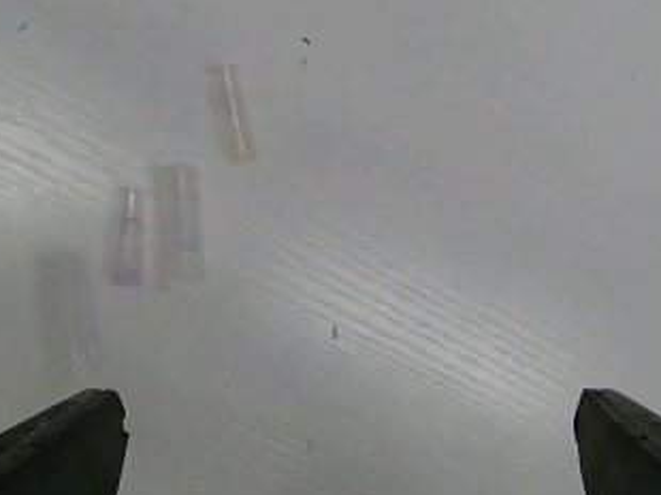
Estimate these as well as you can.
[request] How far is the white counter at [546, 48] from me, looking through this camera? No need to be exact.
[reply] 0.34 m.
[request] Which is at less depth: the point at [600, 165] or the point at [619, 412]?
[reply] The point at [619, 412].
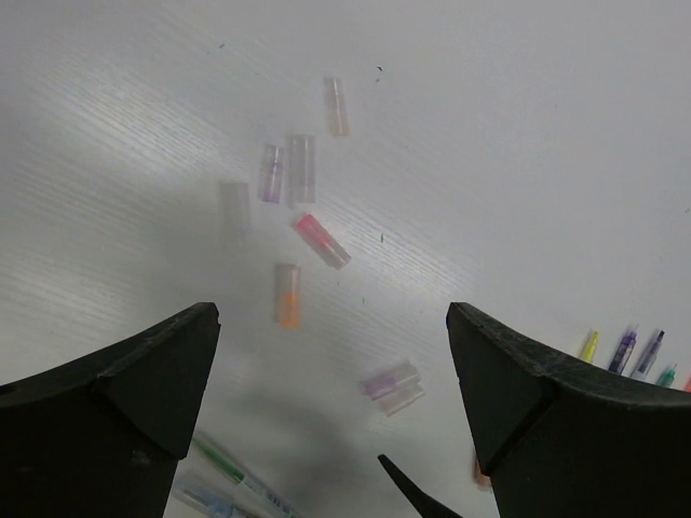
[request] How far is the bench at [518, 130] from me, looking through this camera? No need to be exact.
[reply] 0.30 m.
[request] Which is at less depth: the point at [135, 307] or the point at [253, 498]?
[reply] The point at [135, 307].
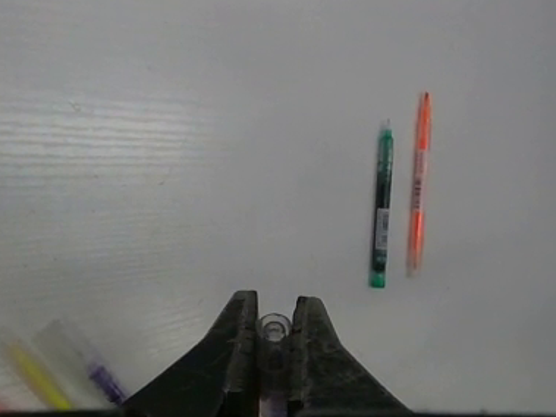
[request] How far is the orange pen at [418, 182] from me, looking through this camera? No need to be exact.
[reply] 0.44 m.
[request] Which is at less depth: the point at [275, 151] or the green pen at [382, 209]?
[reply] The point at [275, 151].
